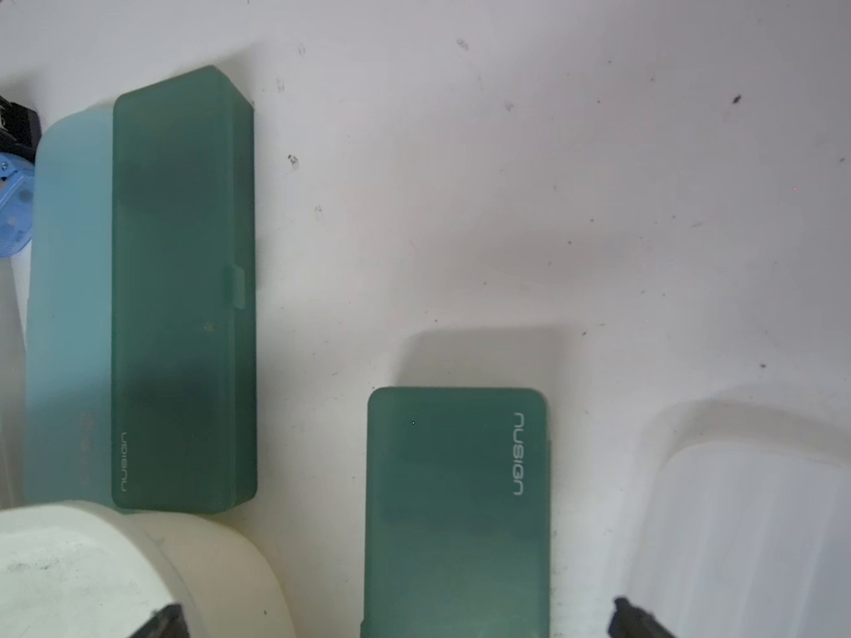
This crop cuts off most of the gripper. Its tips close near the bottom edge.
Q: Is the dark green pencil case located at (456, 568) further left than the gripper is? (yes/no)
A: No.
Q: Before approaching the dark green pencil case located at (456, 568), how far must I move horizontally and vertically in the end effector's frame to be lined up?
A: 0.024 m to the right, 0.040 m down.
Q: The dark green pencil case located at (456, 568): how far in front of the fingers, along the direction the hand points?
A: Around 0.052 m.
